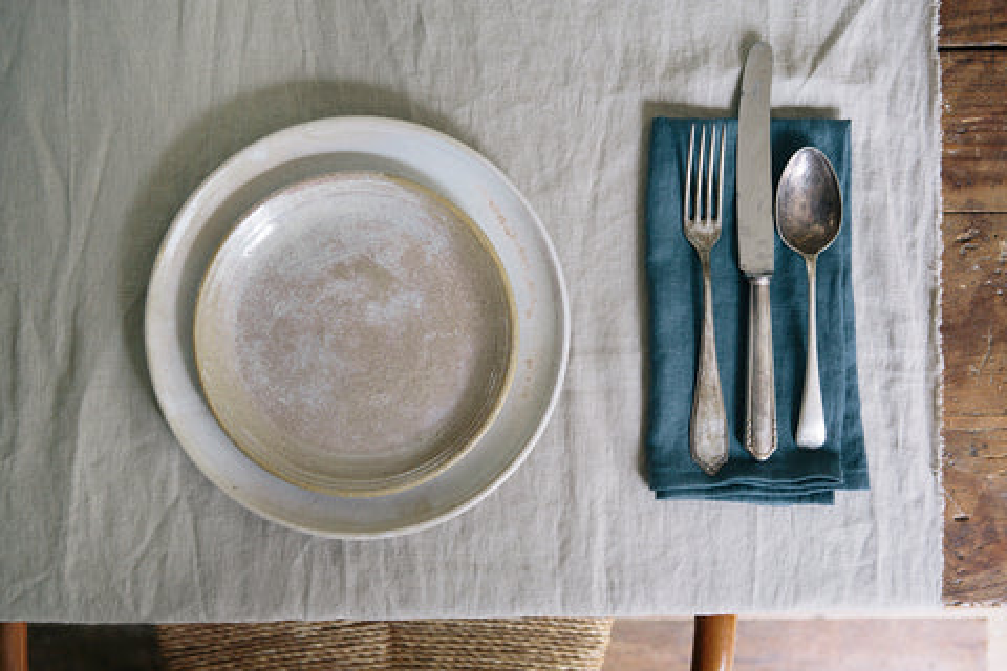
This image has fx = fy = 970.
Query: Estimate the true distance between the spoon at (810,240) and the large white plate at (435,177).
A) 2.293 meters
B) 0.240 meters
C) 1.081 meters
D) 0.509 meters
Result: B) 0.240 meters
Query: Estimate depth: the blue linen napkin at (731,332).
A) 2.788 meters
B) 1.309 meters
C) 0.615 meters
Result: C) 0.615 meters
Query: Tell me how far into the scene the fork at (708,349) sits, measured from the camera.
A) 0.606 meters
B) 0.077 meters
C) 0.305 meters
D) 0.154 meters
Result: A) 0.606 meters
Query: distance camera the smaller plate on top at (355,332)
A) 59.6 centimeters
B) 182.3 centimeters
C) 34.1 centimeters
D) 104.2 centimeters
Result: A) 59.6 centimeters
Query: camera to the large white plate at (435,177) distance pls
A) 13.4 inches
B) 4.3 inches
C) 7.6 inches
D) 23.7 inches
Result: D) 23.7 inches
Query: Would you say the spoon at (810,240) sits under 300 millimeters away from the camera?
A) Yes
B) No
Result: B) No
